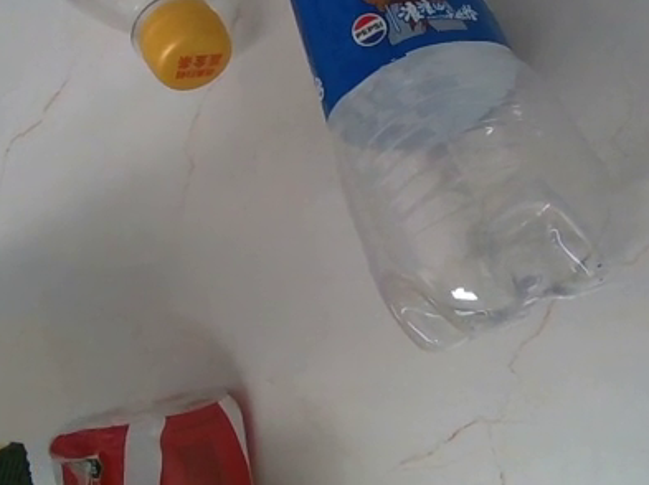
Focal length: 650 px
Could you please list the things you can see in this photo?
There is a clear plastic bottle with a blue label, part of another bottle with a yellow cap, a red and white item, and a dark object at the lower left edge, all on a pale surface.
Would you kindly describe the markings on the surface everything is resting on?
The pale surface has thin, brownish, crack-like veins running across it, much like marble.
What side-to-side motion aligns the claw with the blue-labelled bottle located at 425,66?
1.7 cm to the right
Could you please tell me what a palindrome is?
A palindrome is a word or phrase that reads the same forwards and backwards, such as "level".
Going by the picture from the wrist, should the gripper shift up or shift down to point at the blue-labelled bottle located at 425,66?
Up
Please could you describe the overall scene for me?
The camera looks down at a pale, veined surface with a few items spread around the edges of the view. A clear, empty-looking bottle with a blue label lies towards the upper right, while a yellow cap shows at the upper left. A red and white item is partly visible at the bottom left, and the middle of the surface is mostly bare.
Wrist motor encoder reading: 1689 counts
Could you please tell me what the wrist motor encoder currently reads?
1689 counts
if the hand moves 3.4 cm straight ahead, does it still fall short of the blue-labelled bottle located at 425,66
Yes
